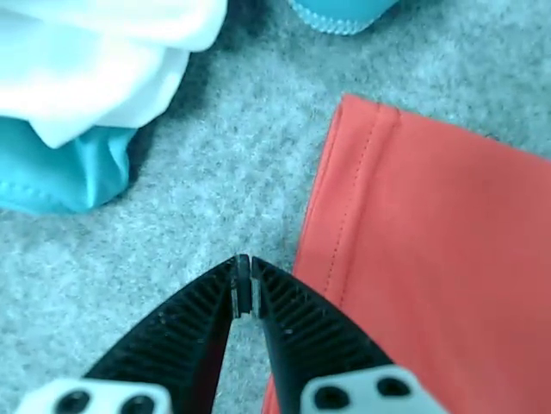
I'd like to know which is nearer the camera: the teal shirt @ 52,173 or pixel 50,242. Answer: the teal shirt @ 52,173
Which has the lower depth value, pixel 345,344 or pixel 166,95? Answer: pixel 345,344
Find the distance between the bunched white garment @ 103,52 and the camera. Measure in cm. Answer: roughly 10.6 cm
Pixel 509,118: more than 32 cm from the lens or not? Answer: no
How far into the scene is pixel 452,130, counting from the camera (cm)? Answer: roughly 13.5 cm
